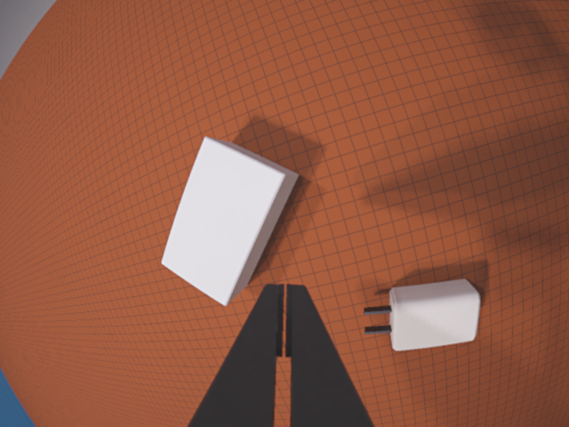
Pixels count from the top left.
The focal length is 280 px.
<question>Can you tell how far the block @ x=226, y=218 is from the camera?</question>
<answer>Roughly 13.7 cm.</answer>
<question>Need to know if the charger @ x=429, y=314 is further from the camera than pixel x=315, y=280.</question>
<answer>No.</answer>
<question>Which would the camera see as farther away: pixel x=346, y=267 or pixel x=110, y=150?</question>
<answer>Pixel x=110, y=150, it's more distant.</answer>
<question>How far off is pixel x=375, y=7 from whoever took this picture?</question>
<answer>It's 13.1 cm away.</answer>
<question>depth from camera for pixel x=378, y=149</question>
<answer>Maybe 14.4 cm.</answer>
<question>Which has the larger depth value, pixel x=29, y=94 or pixel x=316, y=208?</question>
<answer>I'd go with pixel x=29, y=94.</answer>
